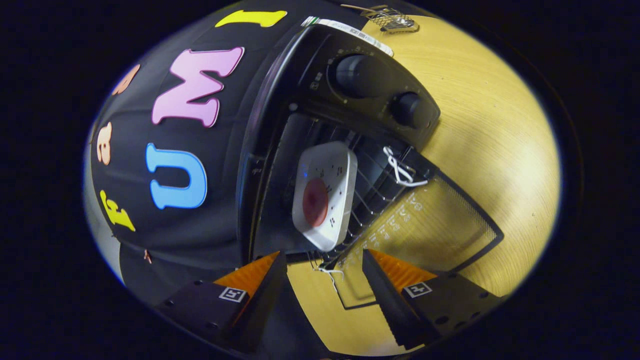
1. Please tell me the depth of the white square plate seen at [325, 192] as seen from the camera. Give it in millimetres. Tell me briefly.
Roughly 222 mm from the viewpoint.
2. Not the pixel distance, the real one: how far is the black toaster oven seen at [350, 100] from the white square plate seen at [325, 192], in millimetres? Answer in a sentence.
I get 148 mm.
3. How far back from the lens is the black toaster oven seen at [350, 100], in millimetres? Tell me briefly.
97 mm, roughly.
